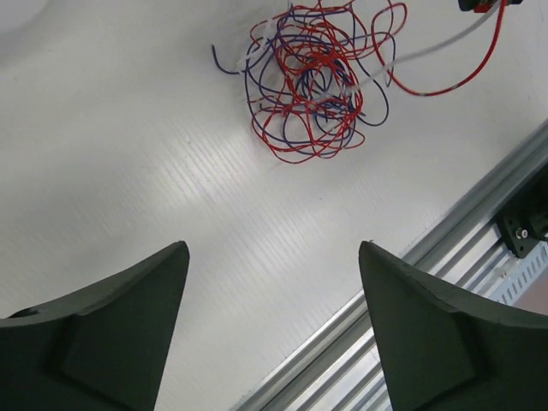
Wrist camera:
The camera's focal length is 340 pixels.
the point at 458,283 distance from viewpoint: 0.389m
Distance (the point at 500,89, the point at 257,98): 0.308m
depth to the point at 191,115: 0.265m
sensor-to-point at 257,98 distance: 0.285m
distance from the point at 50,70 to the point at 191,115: 0.098m
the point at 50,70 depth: 0.229m
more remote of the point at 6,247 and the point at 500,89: The point at 500,89
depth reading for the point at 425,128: 0.356m
